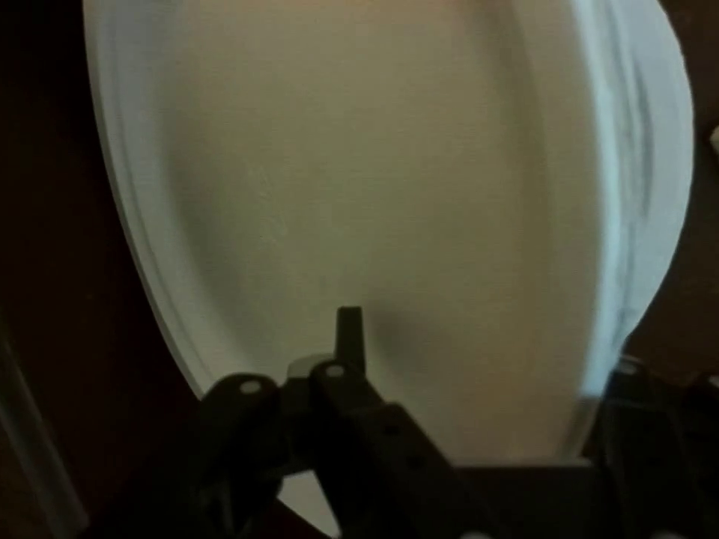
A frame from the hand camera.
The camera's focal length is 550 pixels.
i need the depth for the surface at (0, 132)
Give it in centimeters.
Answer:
22.8 cm
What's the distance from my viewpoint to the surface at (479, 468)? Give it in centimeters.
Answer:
9.6 cm
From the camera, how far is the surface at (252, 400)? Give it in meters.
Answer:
0.111 m
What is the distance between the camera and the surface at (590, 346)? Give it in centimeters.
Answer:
12.5 cm
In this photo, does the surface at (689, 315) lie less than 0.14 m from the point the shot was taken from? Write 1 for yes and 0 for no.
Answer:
0
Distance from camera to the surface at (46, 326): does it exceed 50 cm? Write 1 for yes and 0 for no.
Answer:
0
